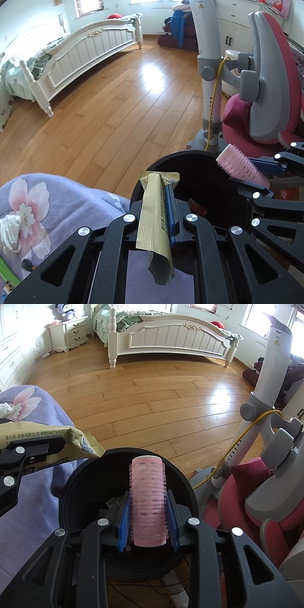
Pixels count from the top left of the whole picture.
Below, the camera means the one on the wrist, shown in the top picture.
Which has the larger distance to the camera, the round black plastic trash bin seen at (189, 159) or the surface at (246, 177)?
It would be the round black plastic trash bin seen at (189, 159).
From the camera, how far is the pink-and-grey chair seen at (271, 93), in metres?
Somewhere near 0.241 metres.
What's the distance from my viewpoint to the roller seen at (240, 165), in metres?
Looks like 0.129 metres.
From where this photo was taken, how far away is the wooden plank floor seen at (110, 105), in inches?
Approximately 44.6 inches.
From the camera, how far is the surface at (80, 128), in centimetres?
Around 101.6 centimetres.
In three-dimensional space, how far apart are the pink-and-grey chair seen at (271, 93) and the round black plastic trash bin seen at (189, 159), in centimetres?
roughly 27.4 centimetres
